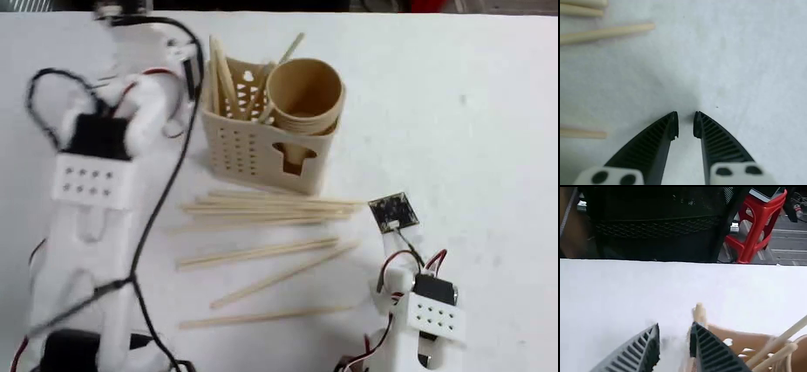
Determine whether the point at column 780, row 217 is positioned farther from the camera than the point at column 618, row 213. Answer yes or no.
yes
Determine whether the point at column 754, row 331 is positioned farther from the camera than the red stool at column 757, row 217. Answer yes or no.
no
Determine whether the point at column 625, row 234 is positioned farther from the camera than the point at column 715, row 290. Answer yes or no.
yes
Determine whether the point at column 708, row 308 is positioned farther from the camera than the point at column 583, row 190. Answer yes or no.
no
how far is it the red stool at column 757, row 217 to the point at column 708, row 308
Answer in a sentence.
A string stretched from the red stool at column 757, row 217 to the point at column 708, row 308 would measure 106.8cm.
